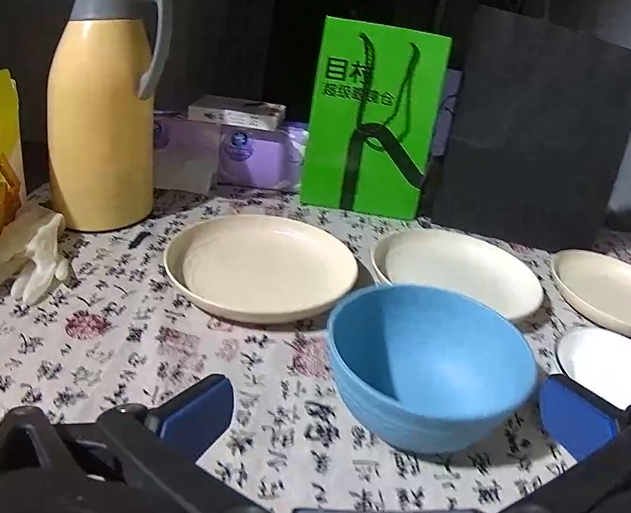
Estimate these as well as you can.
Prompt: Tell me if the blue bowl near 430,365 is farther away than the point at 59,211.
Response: No.

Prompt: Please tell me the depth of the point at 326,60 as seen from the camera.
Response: 24.7 inches.

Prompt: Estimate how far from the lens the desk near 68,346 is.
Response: 14.9 inches.

